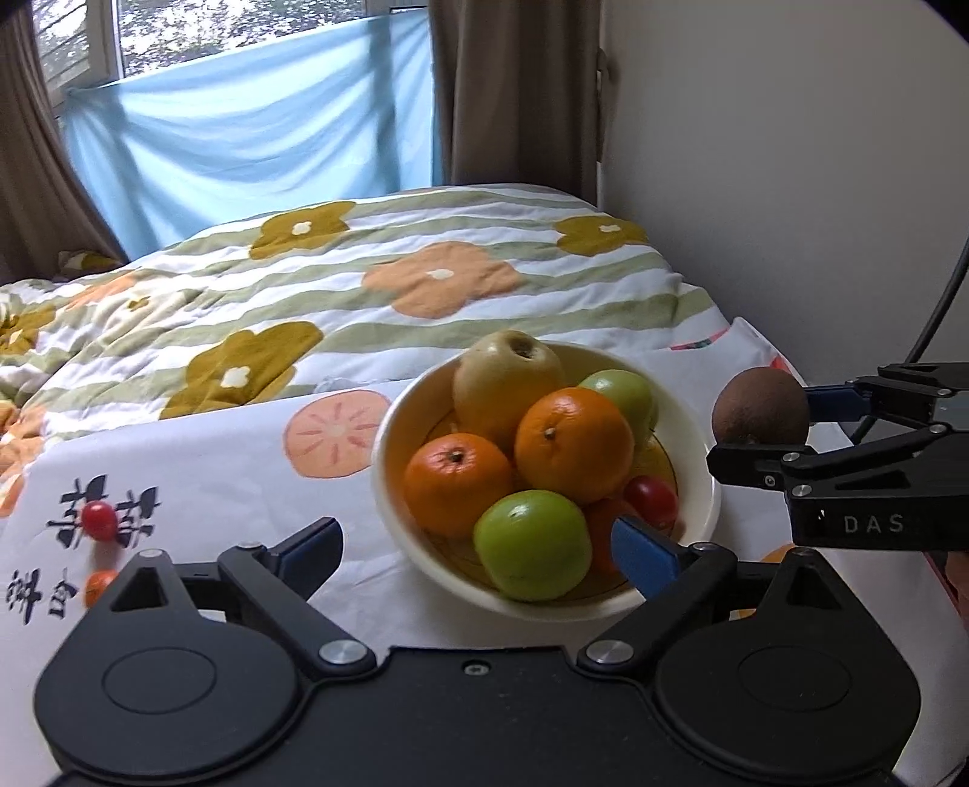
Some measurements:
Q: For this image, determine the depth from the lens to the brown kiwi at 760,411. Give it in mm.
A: 168 mm
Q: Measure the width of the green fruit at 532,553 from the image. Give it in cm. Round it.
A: 5 cm
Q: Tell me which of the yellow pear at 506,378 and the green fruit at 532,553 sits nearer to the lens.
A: The green fruit
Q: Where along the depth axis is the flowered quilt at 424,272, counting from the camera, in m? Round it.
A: 0.82 m
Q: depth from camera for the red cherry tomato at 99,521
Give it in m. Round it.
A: 0.22 m
